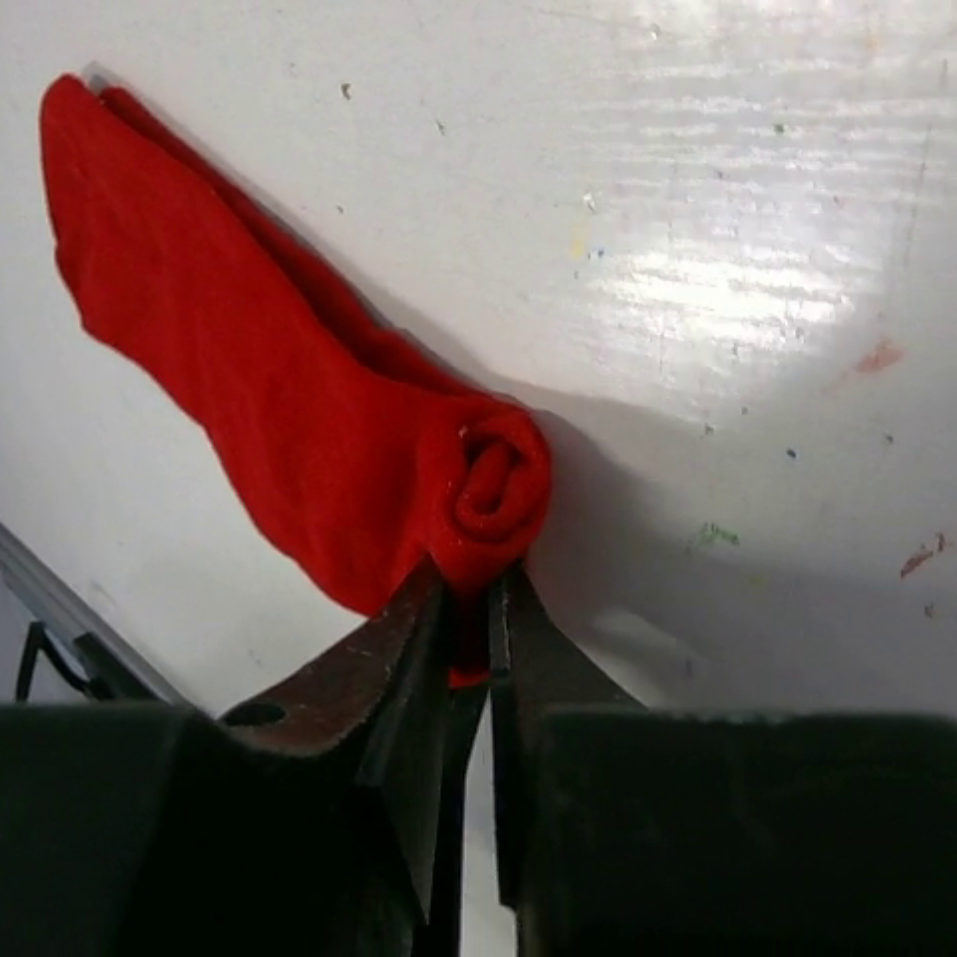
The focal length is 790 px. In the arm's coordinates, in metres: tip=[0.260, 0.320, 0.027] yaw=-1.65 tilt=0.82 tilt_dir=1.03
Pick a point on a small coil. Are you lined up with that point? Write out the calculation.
Small coil: at (501, 479)
Where the gripper would land, going straight down: (472, 571)
Error right in the picture ≈ 0.001 m
Error up in the picture ≈ 0.018 m
Picture right, in the arm's axes = (cos(yaw), sin(yaw)) = (cos(-1.65), sin(-1.65)) = (-0.079, -0.997)
Picture up, in the arm's axes = (-sin(yaw), cos(yaw)) = (0.997, -0.079)
Move = error right × picture right + error up × picture up = 0.001 × (-0.079, -0.997) + 0.018 × (0.997, -0.079) = (0.018, -0.002) m
New position = tip + move = (0.260, 0.320) + (0.018, -0.002) = (0.278, 0.318) m
Distance to move = √(0.018² + (-0.002)²) = 0.018 m
Lined up (within 0.02 m)? 0.018 < 0.02, so yes
